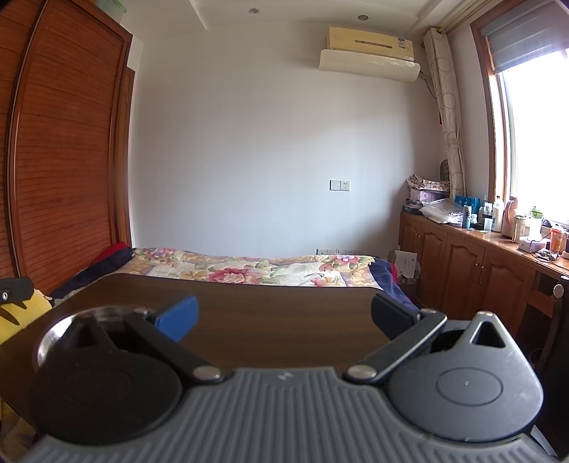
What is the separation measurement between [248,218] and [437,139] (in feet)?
6.217

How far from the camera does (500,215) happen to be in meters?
1.274

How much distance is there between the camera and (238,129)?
2.083 m

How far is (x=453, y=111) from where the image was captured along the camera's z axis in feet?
5.360

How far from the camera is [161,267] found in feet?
4.192

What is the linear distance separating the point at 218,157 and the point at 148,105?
926mm

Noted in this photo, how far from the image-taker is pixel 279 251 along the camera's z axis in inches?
90.69

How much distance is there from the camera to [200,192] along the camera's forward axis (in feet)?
7.214

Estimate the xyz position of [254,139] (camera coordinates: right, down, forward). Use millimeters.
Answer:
(-266, -798, 2104)

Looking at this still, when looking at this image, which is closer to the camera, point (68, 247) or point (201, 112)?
point (68, 247)

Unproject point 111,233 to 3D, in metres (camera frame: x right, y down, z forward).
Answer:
(-0.974, -0.011, 1.239)

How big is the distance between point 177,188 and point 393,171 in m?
1.919

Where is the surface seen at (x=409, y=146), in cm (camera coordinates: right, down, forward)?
(109.9, -79.4, 208.3)

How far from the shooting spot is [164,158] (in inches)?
83.98

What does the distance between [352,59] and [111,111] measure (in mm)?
1801

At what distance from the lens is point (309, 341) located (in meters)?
0.374

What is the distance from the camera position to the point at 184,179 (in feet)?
7.135

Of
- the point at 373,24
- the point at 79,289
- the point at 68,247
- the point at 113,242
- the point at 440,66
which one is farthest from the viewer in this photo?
the point at 373,24

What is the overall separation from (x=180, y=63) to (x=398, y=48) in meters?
1.977

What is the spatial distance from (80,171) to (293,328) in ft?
3.963

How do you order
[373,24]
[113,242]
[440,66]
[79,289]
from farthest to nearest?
[373,24] > [440,66] > [113,242] > [79,289]

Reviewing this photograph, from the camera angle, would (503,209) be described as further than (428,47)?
No
